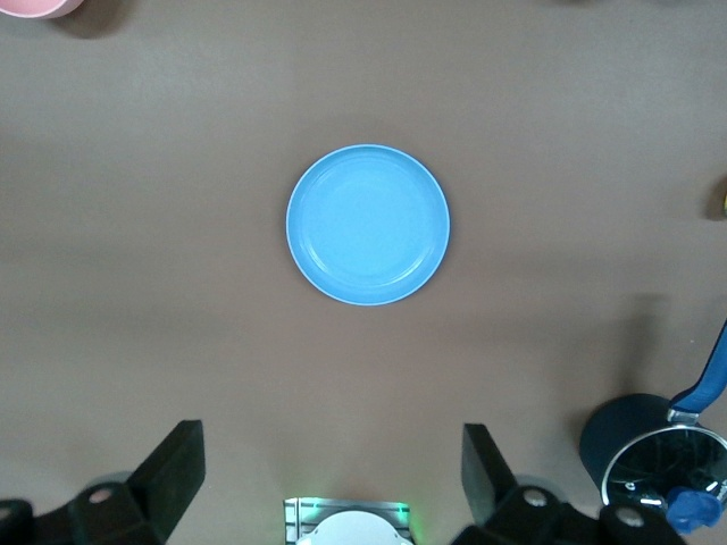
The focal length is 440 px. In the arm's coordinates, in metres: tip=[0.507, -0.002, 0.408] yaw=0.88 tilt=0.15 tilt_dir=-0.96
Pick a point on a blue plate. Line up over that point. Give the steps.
Blue plate: at (367, 226)
Going straight down, the gripper lands at: (367, 238)
Error right in the picture ≈ 0.001 m
Error up in the picture ≈ 0.015 m
Picture right, in the arm's axes = (cos(yaw), sin(yaw)) = (cos(0.88), sin(0.88)) = (0.637, 0.771)
Picture up, in the arm's axes = (-sin(yaw), cos(yaw)) = (-0.771, 0.637)
Move = error right × picture right + error up × picture up = 0.001 × (0.637, 0.771) + 0.015 × (-0.771, 0.637) = (-0.011, 0.010) m
New position = tip + move = (0.507, -0.002) + (-0.011, 0.010) = (0.496, 0.008) m
Distance to move = √((-0.011)² + 0.010²) = 0.015 m
Lined up before the move (within 0.02 m)? 0.015 < 0.02, so yes
